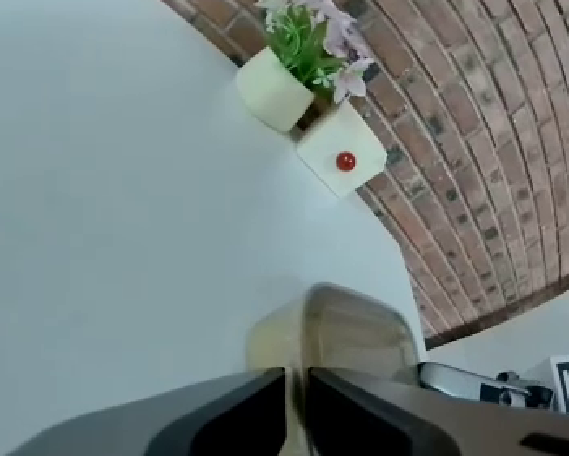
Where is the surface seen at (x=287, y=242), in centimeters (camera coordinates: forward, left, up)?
(24.1, -0.3, -1.4)

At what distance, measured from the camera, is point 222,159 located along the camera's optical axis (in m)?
0.24

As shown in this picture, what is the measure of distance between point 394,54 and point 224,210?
42.4 centimetres

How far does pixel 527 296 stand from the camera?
631 mm

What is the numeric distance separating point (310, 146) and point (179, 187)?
0.23 metres

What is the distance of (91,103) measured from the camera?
15.4 centimetres

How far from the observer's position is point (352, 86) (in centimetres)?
29.7

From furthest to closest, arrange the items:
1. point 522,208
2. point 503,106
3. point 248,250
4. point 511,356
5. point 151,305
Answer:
point 511,356 > point 522,208 > point 503,106 > point 248,250 > point 151,305

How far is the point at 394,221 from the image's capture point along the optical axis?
22.60 inches

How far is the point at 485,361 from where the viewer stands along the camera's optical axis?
602mm

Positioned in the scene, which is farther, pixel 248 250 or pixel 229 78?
pixel 229 78

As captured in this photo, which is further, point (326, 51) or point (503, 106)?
point (503, 106)

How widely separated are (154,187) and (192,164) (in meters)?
0.05

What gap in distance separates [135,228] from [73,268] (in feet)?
0.14

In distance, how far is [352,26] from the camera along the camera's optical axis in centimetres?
36.0

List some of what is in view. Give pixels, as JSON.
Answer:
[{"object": "container", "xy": [352, 330]}]

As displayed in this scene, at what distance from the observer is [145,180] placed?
0.16 metres

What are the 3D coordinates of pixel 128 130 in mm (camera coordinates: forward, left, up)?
(170, 121, 77)
